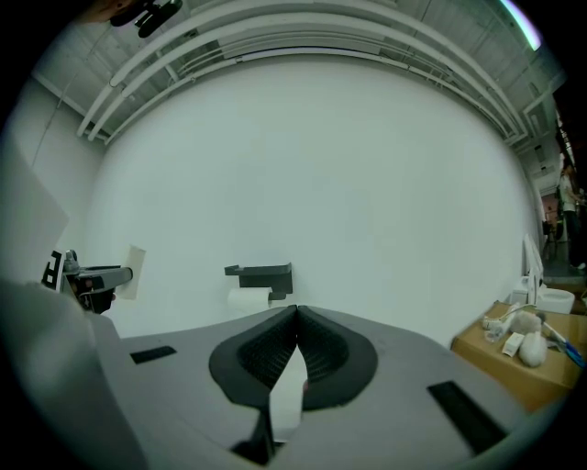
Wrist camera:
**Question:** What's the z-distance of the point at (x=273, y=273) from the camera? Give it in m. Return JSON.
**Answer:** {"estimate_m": 0.334}

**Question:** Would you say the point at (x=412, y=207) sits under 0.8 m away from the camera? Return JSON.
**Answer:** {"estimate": true}

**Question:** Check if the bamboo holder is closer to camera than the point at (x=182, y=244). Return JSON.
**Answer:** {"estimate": null}

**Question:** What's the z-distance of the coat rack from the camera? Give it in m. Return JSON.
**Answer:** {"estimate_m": null}

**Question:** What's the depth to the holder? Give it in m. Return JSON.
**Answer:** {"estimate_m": 0.337}

